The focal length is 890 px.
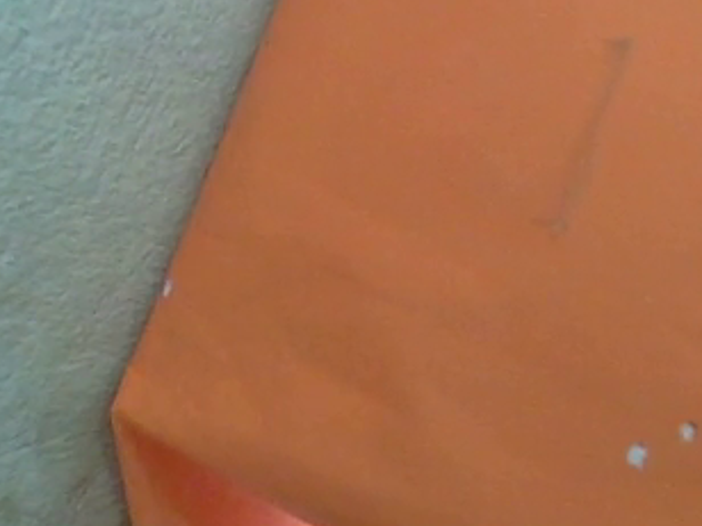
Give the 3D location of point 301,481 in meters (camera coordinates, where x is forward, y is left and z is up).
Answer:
(0.073, 0.004, -0.018)

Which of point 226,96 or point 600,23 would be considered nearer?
point 600,23

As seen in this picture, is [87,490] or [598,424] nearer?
[598,424]

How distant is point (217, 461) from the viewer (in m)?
0.078

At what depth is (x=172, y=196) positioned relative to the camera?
0.286 feet

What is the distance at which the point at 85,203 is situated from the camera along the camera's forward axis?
0.080 m

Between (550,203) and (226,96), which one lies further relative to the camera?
(226,96)

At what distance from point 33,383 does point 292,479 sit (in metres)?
0.025

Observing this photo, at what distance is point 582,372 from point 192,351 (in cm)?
3.6

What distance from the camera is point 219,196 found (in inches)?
3.34

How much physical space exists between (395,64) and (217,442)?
0.036 metres

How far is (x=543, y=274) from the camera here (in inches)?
2.62

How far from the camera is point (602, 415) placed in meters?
0.062

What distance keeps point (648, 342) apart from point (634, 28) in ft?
0.081

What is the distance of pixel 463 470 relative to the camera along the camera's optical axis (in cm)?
6.6

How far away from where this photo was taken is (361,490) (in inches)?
2.76

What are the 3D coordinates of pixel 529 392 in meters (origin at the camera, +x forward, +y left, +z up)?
(0.065, -0.013, -0.010)

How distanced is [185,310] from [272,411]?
0.045ft

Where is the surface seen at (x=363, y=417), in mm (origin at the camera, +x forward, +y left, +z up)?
(71, -1, -12)

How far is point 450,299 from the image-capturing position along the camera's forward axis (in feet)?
0.229
